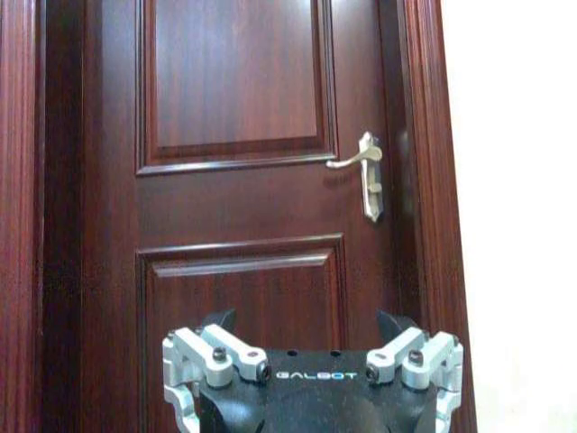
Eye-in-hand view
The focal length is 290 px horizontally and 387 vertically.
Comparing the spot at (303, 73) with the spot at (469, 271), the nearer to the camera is the spot at (469, 271).
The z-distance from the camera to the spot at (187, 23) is 68 centimetres.
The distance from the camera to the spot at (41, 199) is 53 centimetres.
